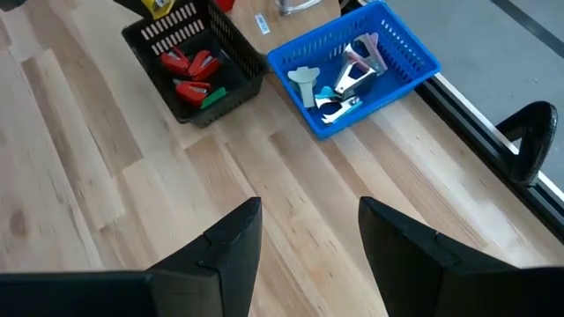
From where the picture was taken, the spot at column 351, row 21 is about 329 mm away.
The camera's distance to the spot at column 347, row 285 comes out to 285 mm.
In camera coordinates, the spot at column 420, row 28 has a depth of 1403 mm.
